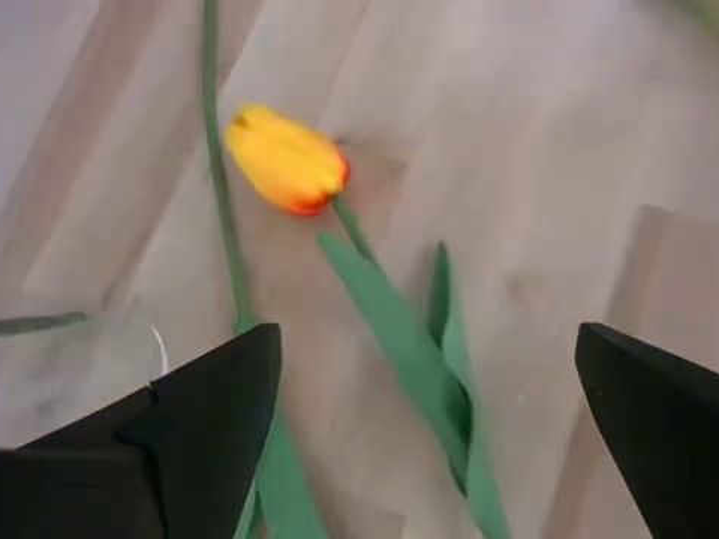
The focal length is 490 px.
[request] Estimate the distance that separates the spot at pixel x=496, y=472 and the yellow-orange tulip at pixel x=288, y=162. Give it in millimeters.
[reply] 131 mm
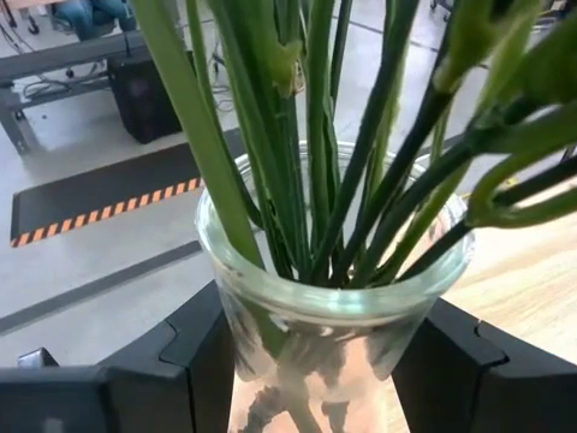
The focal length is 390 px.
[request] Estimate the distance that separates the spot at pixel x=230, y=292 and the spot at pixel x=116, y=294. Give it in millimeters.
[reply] 1725 mm
